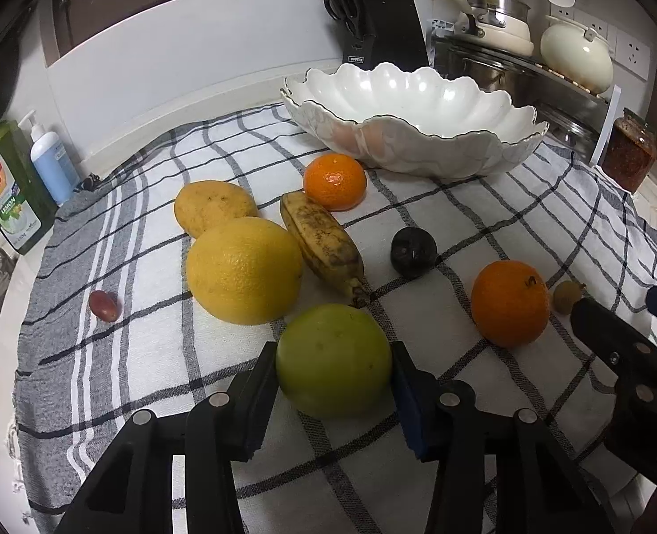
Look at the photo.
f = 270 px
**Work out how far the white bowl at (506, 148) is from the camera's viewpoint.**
15.9 centimeters.

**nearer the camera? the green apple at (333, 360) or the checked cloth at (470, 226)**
Closer: the green apple

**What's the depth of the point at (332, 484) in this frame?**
About 9.2 centimeters from the camera.

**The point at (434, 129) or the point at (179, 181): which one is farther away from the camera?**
That's the point at (434, 129).

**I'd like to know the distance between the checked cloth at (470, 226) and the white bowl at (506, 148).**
About 6.9 centimeters, straight-line.

